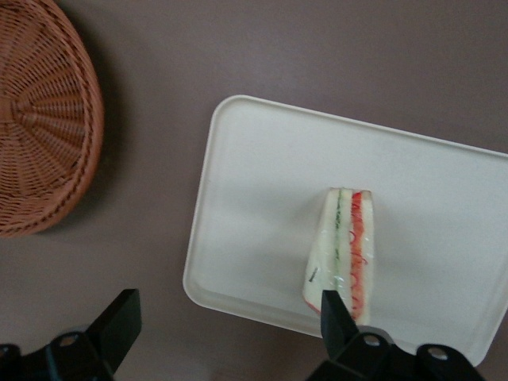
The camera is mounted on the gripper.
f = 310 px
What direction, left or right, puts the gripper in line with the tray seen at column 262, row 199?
right
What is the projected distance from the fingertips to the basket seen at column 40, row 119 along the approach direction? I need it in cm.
around 21.9 centimetres
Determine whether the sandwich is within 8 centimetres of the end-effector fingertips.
no
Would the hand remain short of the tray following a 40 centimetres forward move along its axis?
no
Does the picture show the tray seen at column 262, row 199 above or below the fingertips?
above
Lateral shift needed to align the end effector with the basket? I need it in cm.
24.1 centimetres left
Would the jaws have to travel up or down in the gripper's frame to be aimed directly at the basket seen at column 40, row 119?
up
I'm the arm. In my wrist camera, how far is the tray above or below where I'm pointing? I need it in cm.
1.2 centimetres up
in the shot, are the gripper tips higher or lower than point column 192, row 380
higher
